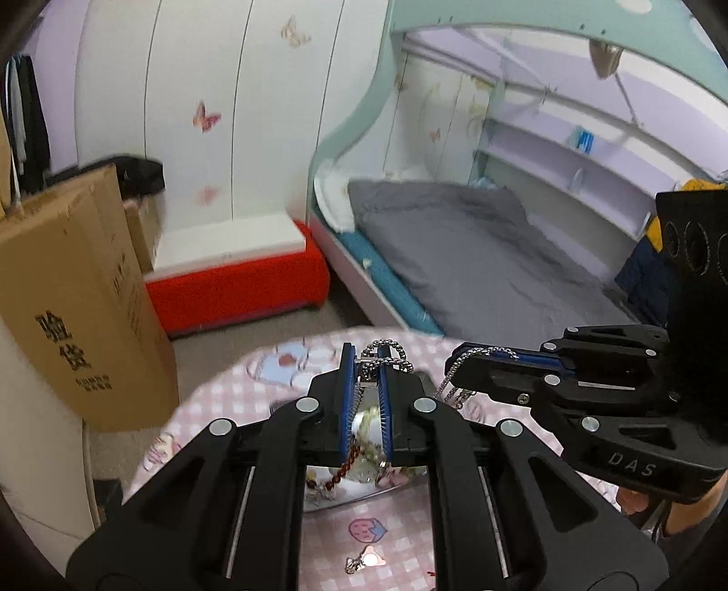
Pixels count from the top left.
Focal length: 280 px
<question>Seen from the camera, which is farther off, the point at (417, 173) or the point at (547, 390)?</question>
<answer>the point at (417, 173)</answer>
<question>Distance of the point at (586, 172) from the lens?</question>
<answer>approximately 106.8cm</answer>
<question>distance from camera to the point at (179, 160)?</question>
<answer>approximately 90.0cm</answer>
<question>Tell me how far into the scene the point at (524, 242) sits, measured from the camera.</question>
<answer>approximately 113.8cm</answer>
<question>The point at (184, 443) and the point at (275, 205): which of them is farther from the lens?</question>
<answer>the point at (275, 205)</answer>
